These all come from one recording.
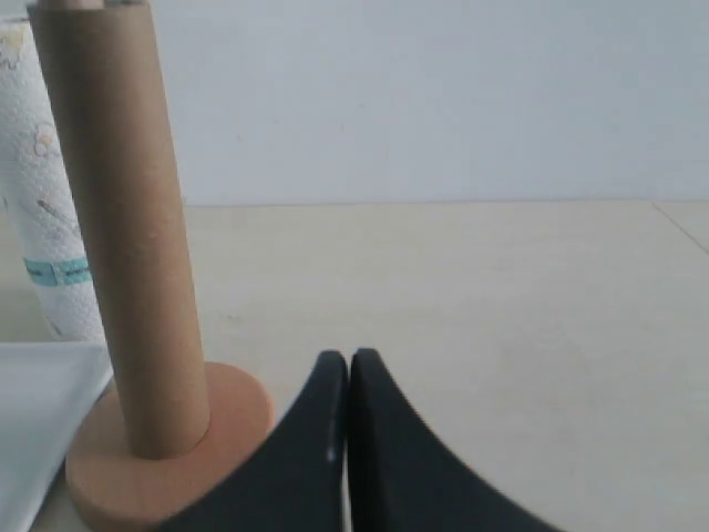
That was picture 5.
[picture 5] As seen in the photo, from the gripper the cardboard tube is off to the left.
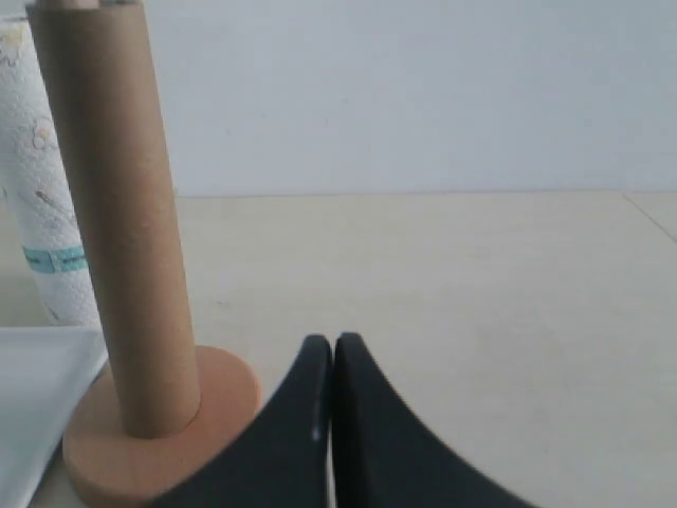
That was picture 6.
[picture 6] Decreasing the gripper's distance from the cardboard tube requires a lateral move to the left.
